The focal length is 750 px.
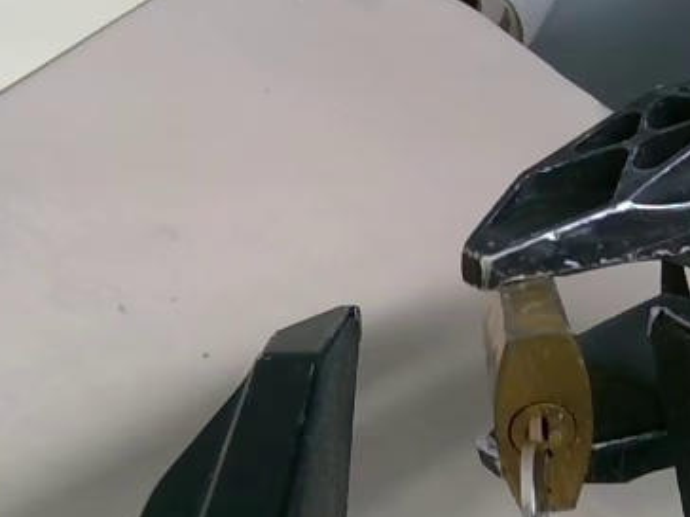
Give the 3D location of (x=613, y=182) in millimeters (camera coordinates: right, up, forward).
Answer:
(34, 10, 93)

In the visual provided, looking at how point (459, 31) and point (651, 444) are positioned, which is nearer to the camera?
point (651, 444)

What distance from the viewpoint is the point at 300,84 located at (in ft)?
1.229

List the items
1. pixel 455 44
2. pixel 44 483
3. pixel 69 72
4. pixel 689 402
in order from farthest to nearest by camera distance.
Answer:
pixel 455 44 → pixel 69 72 → pixel 44 483 → pixel 689 402

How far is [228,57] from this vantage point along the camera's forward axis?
0.358 m

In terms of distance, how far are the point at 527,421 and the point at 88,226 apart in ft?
0.626

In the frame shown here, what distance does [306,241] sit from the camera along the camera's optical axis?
11.62 inches

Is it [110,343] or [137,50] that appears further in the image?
[137,50]

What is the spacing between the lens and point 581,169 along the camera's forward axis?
9.6 centimetres

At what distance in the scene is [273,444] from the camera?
0.070 metres

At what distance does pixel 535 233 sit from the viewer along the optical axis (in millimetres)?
92

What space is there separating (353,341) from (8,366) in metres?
0.132

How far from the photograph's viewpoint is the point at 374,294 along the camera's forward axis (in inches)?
11.51

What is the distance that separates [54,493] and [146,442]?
2.8 cm

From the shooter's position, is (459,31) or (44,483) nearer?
(44,483)

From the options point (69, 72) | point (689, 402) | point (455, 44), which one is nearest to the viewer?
point (689, 402)

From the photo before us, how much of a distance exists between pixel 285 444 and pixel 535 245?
0.041 meters

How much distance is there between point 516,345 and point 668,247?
2.2 cm

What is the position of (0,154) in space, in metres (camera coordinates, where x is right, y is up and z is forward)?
(-0.108, 0.033, 0.253)

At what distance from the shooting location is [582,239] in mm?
89

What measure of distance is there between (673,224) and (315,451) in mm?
49

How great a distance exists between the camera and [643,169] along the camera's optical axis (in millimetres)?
87

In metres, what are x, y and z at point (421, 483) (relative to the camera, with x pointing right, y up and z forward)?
(0.025, -0.074, 0.240)
